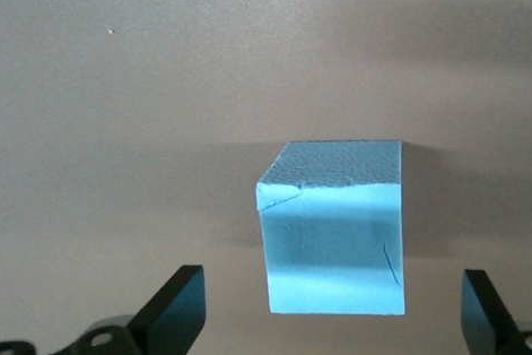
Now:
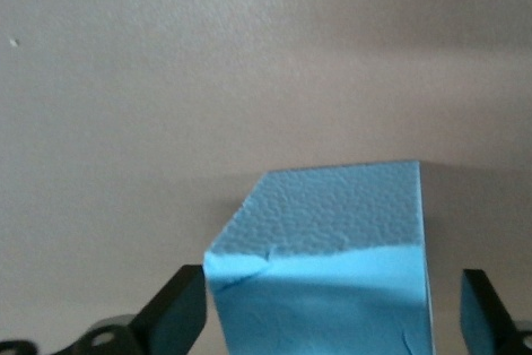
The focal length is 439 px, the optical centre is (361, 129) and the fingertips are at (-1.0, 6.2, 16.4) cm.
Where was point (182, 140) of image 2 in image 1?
[228, 114]
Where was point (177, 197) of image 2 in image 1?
[219, 156]
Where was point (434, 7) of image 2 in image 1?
[420, 32]
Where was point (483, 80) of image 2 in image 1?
[451, 86]
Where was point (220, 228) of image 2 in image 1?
[262, 173]
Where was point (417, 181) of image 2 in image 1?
[399, 152]
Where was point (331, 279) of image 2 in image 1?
[340, 203]
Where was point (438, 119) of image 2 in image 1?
[418, 112]
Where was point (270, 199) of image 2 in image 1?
[295, 157]
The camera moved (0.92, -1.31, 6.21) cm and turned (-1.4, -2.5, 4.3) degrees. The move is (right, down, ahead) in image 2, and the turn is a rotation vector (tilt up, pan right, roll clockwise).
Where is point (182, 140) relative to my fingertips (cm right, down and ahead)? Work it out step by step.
Match in image 1: (228, 114)
Lens distortion: small
With the camera's turn undone = (228, 114) rotated by (1.4, 2.5, -4.3) degrees = (247, 113)
Parallax in x = 247 - 182 = 65 px
Pixels from centre = 247 - 361 = -114 px
Depth = (focal length · move right - pixels from centre · move ahead) / parallax = (439 · 0.92 - (-114) · 6.21) / 65 = (403.88 - (-707.94)) / 65 = 1111.82 / 65 = 17.1 cm
Right of the camera = (x - centre x) · depth / focal length = (182 - 361) · 17.1 / 439 = -7.0 cm
Down from the camera = (y - centre y) · depth / focal length = (140 - 129) · 17.1 / 439 = 0.4 cm
From the fingertips = (right, down, depth) - fingertips = (-7.0, 0.4, 17.1) - (-1.0, 6.2, 16.4) = (-6.0, -5.8, 0.7) cm
Between the fingers? no
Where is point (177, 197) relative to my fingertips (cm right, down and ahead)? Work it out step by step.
Match in image 1: (219, 156)
Lens distortion: small
With the camera's turn undone = (219, 156) rotated by (1.4, 2.5, -4.3) degrees = (242, 155)
Parallax in x = 242 - 177 = 65 px
Pixels from centre = 242 - 361 = -119 px
Depth = (focal length · move right - pixels from centre · move ahead) / parallax = (439 · 0.92 - (-119) · 6.21) / 65 = (403.88 - (-738.99)) / 65 = 1142.87 / 65 = 17.6 cm
Right of the camera = (x - centre x) · depth / focal length = (177 - 361) · 17.6 / 439 = -7.4 cm
Down from the camera = (y - centre y) · depth / focal length = (197 - 129) · 17.6 / 439 = 2.7 cm
From the fingertips = (right, down, depth) - fingertips = (-7.4, 2.7, 17.6) - (-1.0, 6.2, 16.4) = (-6.4, -3.5, 1.2) cm
Between the fingers? no
